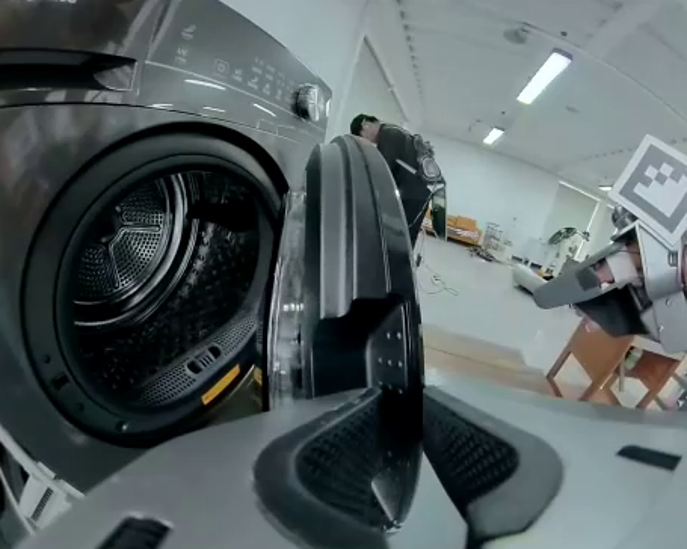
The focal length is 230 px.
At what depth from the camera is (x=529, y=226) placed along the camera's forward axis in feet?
15.549

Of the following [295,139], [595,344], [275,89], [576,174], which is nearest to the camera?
[275,89]

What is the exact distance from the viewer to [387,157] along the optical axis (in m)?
1.438

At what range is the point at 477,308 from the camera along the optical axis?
211.7 centimetres

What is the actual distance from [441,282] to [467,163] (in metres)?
4.287

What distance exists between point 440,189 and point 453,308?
1.197 meters

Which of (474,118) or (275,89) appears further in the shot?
(474,118)

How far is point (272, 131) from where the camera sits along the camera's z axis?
0.312 metres

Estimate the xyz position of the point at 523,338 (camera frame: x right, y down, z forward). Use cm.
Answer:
(165.5, 61.9, 165.4)

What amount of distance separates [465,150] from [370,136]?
495.3 cm

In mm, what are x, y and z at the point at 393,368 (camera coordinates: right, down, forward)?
(22, 44, 98)

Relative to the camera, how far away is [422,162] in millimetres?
1417

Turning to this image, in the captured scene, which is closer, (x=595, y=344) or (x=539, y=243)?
(x=595, y=344)

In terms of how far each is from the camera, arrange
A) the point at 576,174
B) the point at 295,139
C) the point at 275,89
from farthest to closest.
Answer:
the point at 576,174 → the point at 295,139 → the point at 275,89

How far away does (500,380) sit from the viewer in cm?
91.2

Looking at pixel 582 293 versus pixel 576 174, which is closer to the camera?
pixel 582 293

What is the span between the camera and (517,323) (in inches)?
75.82

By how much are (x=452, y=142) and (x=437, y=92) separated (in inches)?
81.80

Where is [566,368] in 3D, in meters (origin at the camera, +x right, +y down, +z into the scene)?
(1.506, 0.676, 1.019)

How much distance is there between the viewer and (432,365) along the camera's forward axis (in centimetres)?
100.4

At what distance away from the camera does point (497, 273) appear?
11.977 ft

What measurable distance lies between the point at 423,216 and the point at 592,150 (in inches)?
164.56

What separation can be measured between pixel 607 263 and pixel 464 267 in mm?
3871
